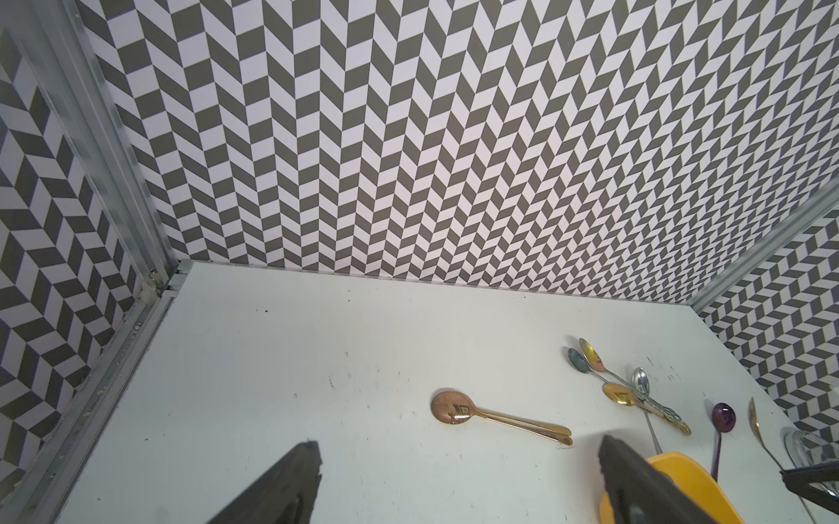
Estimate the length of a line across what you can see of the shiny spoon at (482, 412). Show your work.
Physical size ≈ 20.6 cm
Edge pixels: (431, 403), (567, 427)
Size in the image = √((567 - 431)² + (427 - 403)²) = 138 px
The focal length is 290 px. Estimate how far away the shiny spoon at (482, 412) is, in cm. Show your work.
Distance from the camera = focal length × physical size / size in the image = 290 × 20.6 / 138 = 43.3 cm
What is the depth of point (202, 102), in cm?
31.9
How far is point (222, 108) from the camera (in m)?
0.33
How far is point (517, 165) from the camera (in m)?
0.44
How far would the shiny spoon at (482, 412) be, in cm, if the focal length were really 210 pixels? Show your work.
Distance from the camera = focal length × physical size / size in the image = 210 × 20.6 / 138 = 31.3 cm
